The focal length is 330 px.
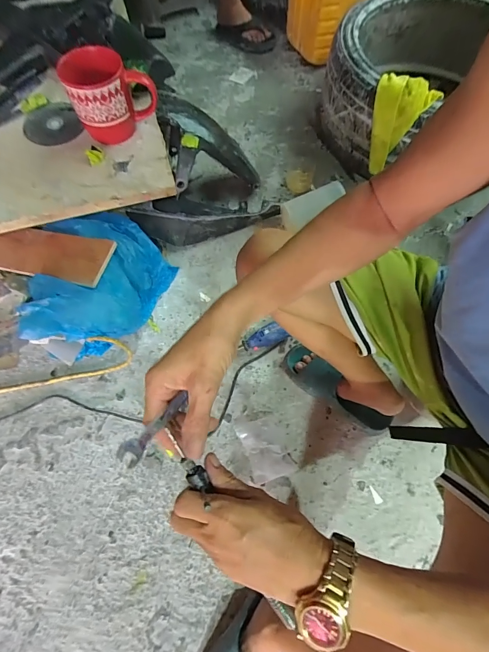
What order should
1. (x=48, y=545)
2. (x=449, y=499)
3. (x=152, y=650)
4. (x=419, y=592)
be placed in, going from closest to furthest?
(x=419, y=592) → (x=449, y=499) → (x=152, y=650) → (x=48, y=545)

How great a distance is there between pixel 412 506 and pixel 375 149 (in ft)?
2.786

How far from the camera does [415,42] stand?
114.8 cm

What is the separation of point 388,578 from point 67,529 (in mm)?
673

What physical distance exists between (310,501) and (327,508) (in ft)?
0.124

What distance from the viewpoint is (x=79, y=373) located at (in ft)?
2.640

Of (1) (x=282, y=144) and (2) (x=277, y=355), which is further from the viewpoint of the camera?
(1) (x=282, y=144)

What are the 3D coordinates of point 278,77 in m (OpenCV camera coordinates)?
(0.126, -0.911, 1.227)

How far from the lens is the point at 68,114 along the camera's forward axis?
1.905 ft

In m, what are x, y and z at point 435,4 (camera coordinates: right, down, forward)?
(0.588, -0.986, 1.027)

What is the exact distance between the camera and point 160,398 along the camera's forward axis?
295 mm

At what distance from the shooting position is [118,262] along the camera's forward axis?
0.771 m

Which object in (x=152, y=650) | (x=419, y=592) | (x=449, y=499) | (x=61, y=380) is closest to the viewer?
(x=419, y=592)

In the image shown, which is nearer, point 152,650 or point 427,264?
point 427,264

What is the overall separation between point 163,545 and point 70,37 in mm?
984

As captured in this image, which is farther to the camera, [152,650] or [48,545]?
[48,545]

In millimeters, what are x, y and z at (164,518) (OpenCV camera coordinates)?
(-164, 395, 687)

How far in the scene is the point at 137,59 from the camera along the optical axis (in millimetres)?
570

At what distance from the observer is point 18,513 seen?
2.254 feet

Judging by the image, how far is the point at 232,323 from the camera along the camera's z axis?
29.9 cm

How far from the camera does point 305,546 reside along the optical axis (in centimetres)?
25.7

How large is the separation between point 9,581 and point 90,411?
1.090 ft

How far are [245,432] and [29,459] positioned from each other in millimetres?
472
